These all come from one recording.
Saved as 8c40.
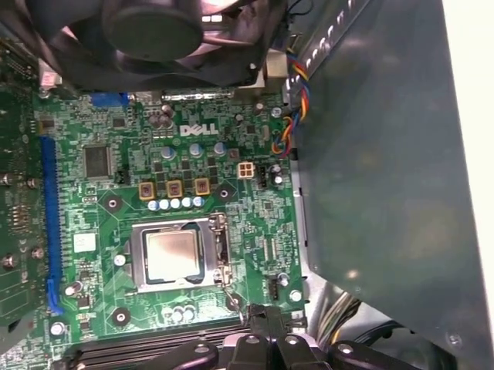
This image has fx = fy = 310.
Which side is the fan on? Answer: Left
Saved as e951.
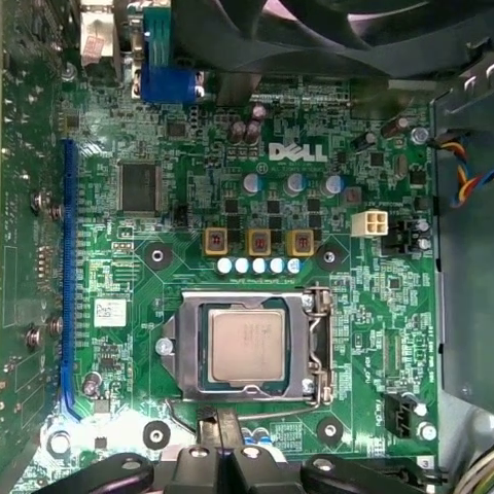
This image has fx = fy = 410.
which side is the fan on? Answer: Right
